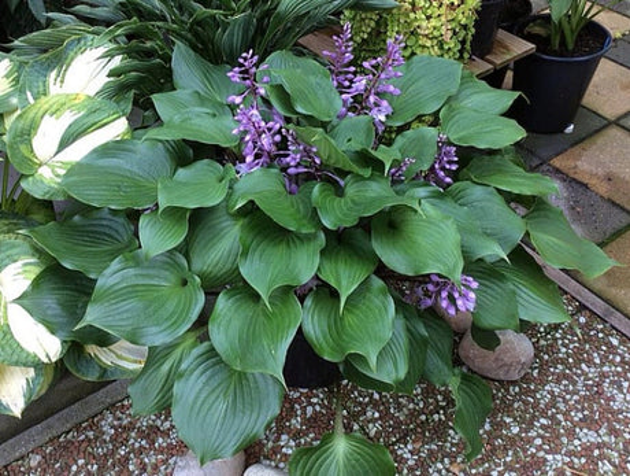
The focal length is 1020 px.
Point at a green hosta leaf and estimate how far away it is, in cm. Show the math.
Location: (145, 298)
Endpoints: (86, 310), (200, 288)
Span in the image = sqrt((200 - 86)^2 + (310 - 288)^2) = 116 px
True span: about 17.4 cm
Depth = focal length * true span / span in the image = 1020 * 17.4 / 116 = 153.0 cm
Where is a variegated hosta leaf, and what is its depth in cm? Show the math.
Location: (60, 137)
Endpoints: (15, 168), (114, 103)
Span in the image = sqrt((114 - 15)^2 + (168 - 103)^2) = 118 px
True span: about 19.3 cm
Depth = focal length * true span / span in the image = 1020 * 19.3 / 118 = 166.8 cm
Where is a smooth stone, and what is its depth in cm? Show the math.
Location: (500, 357)
Endpoints: (459, 355), (533, 357)
Span in the image = sqrt((533 - 459)^2 + (357 - 355)^2) = 74 px
True span: about 13.7 cm
Depth = focal length * true span / span in the image = 1020 * 13.7 / 74 = 188.8 cm
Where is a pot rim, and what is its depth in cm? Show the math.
Location: (567, 58)
Endpoints: (514, 30), (610, 47)
Span in the image = sqrt((610 - 514)^2 + (47 - 30)^2) = 97 px
True span: about 23.5 cm
Depth = focal length * true span / span in the image = 1020 * 23.5 / 97 = 247.1 cm
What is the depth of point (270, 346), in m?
1.473
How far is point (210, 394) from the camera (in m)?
1.540
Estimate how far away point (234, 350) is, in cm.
147.9
